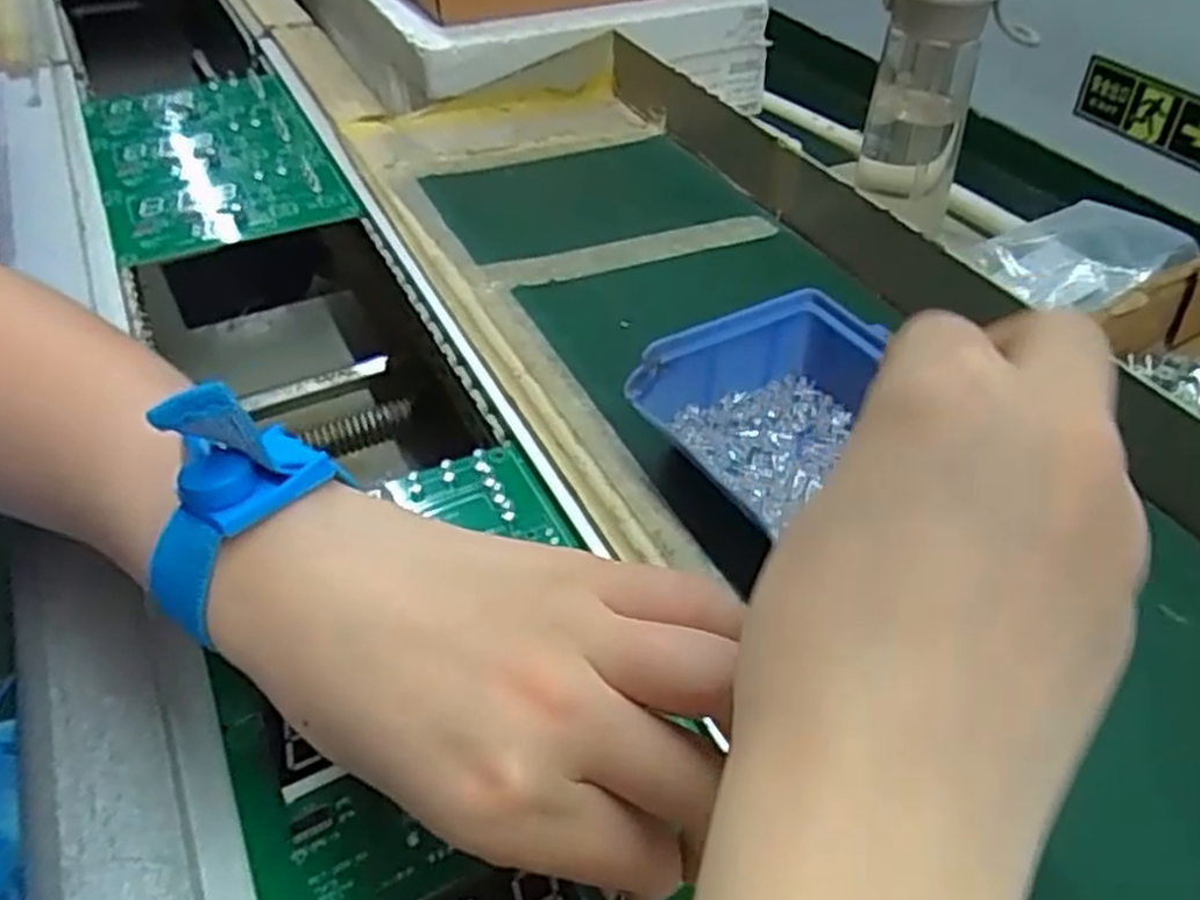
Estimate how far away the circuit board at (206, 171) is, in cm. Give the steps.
Edge pixels: (100, 195), (323, 143)
True span ≈ 14.5 cm
Apparent span = √((323 - 100)² + (195 - 143)²) = 229 px
Focal length ≈ 890 px
Distance = focal length · true span / apparent span = 890 · 14.5 / 229 = 56.4 cm
